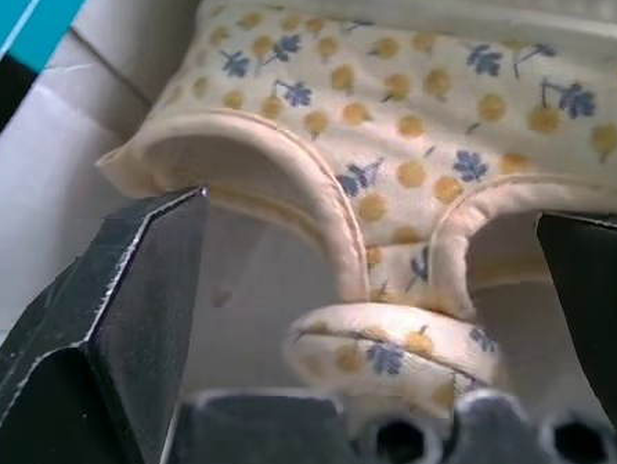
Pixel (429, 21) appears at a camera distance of 4.3 in.
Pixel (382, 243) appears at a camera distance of 3.9 in.
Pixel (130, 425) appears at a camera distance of 2.6 in.
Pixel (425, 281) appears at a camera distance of 3.7 in.
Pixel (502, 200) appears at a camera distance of 3.8 in.
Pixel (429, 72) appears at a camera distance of 4.1 in.
